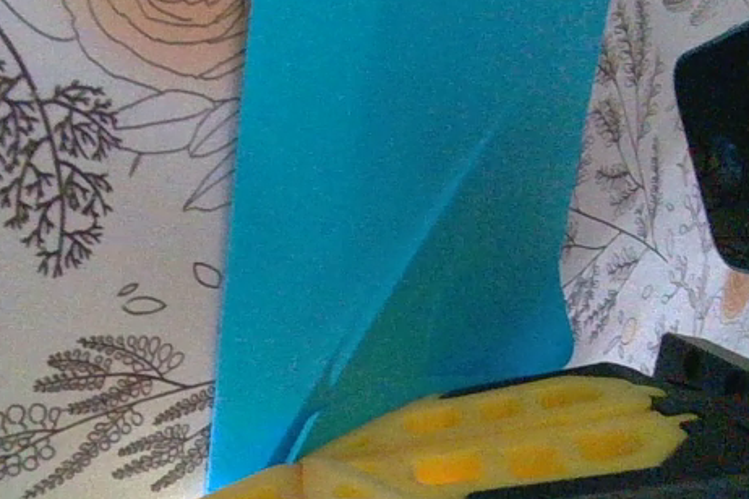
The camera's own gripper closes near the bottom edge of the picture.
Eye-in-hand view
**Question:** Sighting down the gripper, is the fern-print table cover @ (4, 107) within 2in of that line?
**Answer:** no

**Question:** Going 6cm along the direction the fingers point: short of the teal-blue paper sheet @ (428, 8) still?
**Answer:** no

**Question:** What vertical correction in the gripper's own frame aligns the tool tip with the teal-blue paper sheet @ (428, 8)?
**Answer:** up by 2.5in

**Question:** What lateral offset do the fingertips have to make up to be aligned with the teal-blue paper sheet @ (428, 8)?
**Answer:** right by 0.8in

